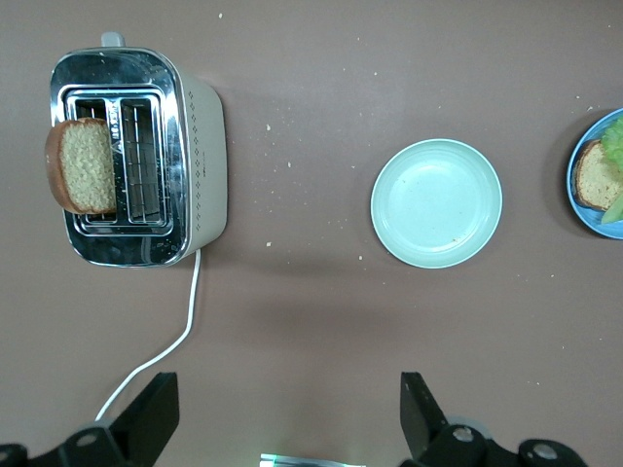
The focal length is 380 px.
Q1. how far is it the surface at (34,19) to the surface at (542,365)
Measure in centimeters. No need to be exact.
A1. 99 centimeters

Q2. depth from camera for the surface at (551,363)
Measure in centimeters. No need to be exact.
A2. 64 centimeters

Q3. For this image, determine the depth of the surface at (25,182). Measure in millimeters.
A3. 623 millimeters

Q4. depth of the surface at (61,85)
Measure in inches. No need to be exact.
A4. 16 inches

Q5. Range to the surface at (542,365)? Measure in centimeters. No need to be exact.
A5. 64 centimeters

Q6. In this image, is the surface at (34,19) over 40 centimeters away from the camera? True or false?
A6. True

